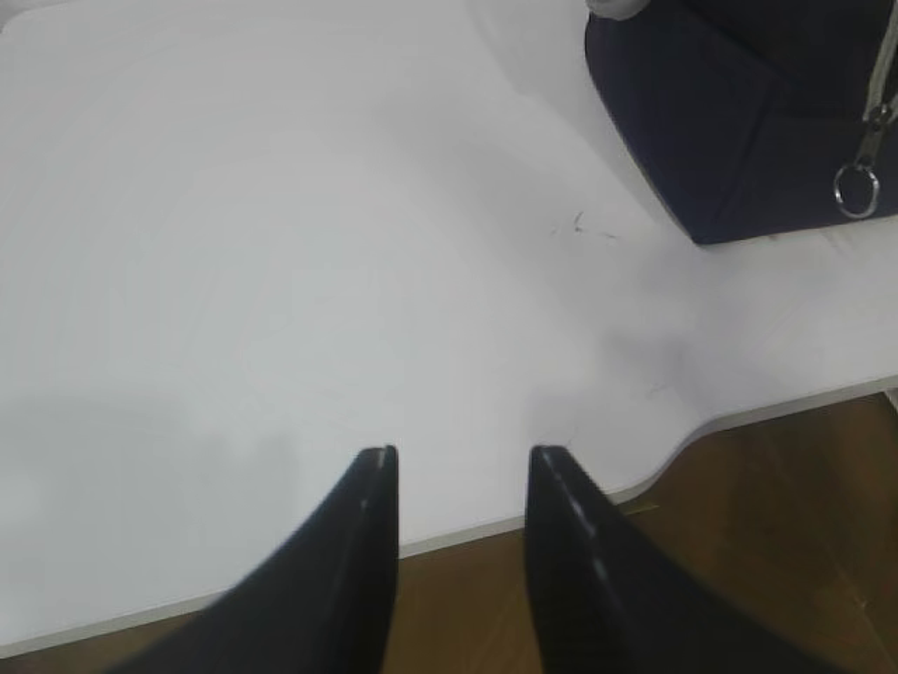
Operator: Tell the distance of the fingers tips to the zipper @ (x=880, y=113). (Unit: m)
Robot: 0.325 metres from the fingertips.
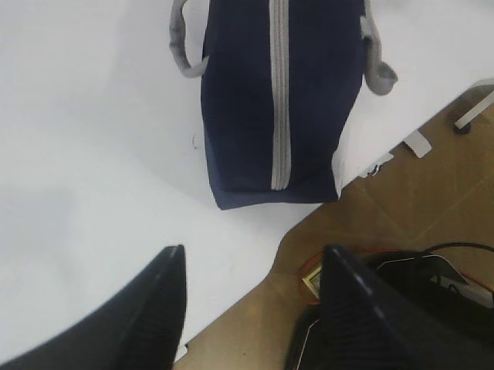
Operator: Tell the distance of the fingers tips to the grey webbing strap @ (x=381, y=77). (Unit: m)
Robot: 0.278 metres from the fingertips.
